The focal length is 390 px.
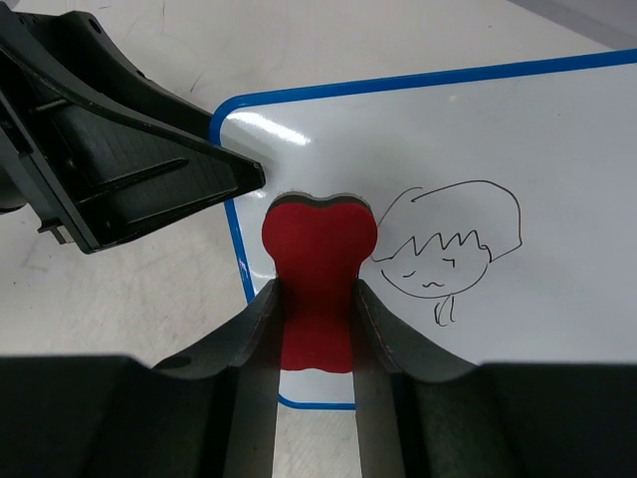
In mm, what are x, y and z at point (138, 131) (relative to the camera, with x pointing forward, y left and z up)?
(168, 79, 49)

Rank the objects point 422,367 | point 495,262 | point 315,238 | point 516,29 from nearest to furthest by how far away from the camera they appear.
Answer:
1. point 422,367
2. point 315,238
3. point 495,262
4. point 516,29

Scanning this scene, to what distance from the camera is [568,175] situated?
18.7 centimetres

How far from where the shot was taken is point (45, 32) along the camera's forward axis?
186 millimetres

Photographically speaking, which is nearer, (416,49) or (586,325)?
(586,325)

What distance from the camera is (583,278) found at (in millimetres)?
212

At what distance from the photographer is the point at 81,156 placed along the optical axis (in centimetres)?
16.9

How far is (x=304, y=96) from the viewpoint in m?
0.183

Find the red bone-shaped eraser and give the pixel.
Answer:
[318,234]

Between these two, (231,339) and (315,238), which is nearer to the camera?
(231,339)

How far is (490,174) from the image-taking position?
19.1cm

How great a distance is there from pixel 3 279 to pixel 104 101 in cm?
31.1

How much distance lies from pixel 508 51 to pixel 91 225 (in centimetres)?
35.4

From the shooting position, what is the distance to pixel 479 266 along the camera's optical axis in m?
0.215

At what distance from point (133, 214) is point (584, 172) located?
0.713 feet

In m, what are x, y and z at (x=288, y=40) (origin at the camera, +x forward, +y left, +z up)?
(0.375, 0.031, 0.198)

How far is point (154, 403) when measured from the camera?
0.038 meters

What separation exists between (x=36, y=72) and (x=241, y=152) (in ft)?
0.289
